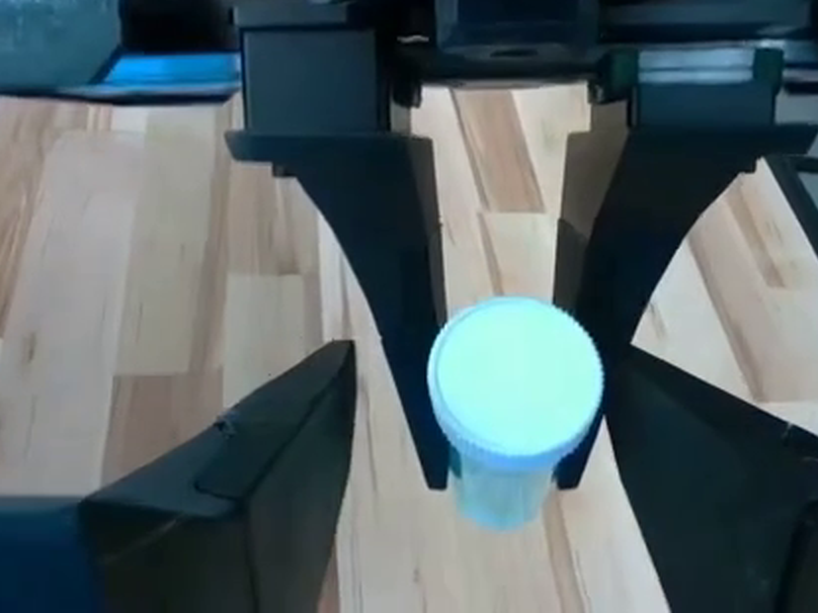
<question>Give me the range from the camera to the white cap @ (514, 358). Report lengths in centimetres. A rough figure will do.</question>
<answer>Maybe 10 cm.</answer>
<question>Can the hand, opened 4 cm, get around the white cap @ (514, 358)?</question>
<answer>Yep</answer>
